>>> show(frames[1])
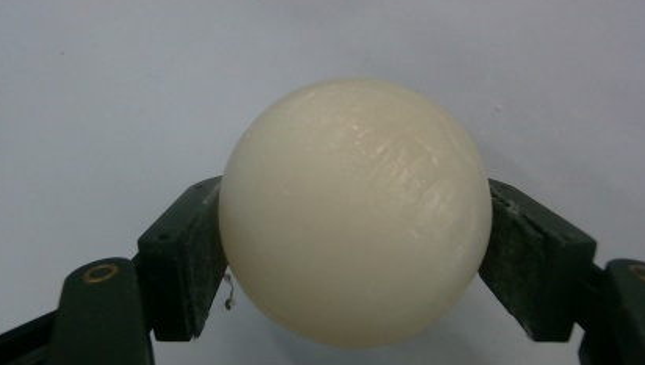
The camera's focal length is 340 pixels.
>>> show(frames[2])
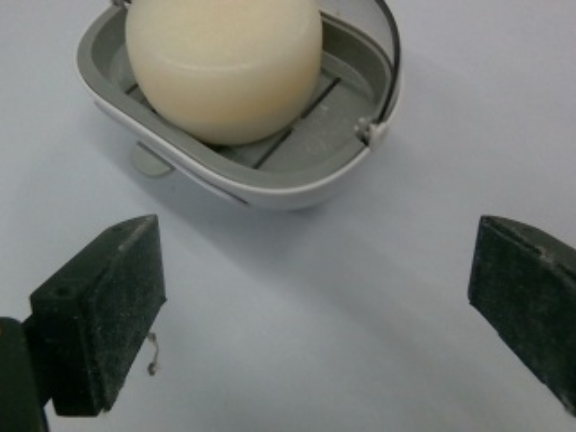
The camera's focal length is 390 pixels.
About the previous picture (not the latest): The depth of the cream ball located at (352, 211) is 7.0 cm.
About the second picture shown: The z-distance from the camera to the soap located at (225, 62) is 12.0 cm.
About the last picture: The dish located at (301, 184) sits 12.3 cm from the camera.
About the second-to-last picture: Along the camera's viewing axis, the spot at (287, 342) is 12.3 cm out.
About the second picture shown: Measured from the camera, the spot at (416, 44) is 19.8 cm away.
